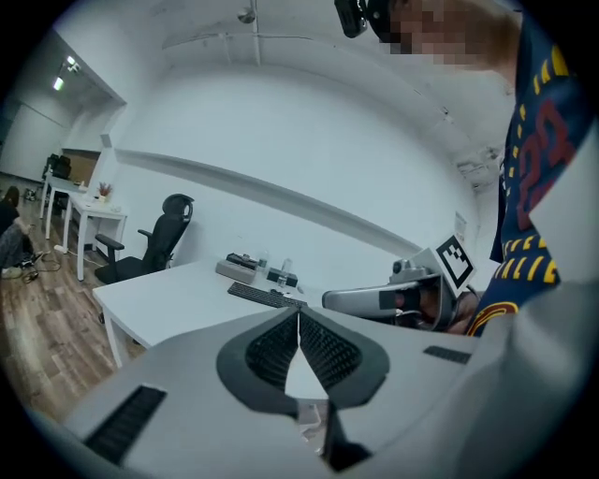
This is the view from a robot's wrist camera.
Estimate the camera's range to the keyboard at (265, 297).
About 706 millimeters

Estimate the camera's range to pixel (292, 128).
About 1106 millimeters

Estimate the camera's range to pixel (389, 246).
About 1348 millimeters

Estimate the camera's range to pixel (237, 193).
About 1193 millimeters

